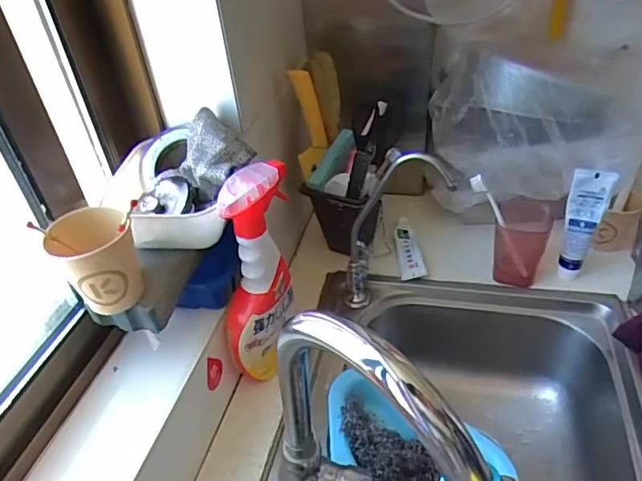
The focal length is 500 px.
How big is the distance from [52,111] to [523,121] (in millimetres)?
604

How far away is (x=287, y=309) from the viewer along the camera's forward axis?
60.6 cm

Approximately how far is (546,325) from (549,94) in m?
0.314

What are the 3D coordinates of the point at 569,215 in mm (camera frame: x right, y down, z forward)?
(335, -34, 677)

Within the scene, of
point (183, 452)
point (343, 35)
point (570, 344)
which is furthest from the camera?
point (343, 35)

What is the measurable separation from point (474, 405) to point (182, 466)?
429mm

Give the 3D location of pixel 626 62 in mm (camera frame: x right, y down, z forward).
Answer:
(518, -303, 851)

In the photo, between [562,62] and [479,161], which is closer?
[479,161]

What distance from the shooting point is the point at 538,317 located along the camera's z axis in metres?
0.701

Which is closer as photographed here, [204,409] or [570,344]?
[204,409]

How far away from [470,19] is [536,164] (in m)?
0.231

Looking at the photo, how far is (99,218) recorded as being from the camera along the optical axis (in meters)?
0.470

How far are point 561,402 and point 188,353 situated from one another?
1.692ft

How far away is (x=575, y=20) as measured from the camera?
908mm

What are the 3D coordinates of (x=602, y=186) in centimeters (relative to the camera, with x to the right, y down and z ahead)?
(35.9, -6.9, 64.0)

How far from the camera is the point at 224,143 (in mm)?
535

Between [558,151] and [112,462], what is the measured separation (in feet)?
2.360

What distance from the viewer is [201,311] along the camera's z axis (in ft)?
1.955

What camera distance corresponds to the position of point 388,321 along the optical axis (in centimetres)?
73.6

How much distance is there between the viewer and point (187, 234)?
50.5 cm

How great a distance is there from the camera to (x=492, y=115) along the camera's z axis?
73.0cm

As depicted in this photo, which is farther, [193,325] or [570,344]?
[570,344]

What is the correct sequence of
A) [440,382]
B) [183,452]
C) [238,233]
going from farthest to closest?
[440,382]
[183,452]
[238,233]
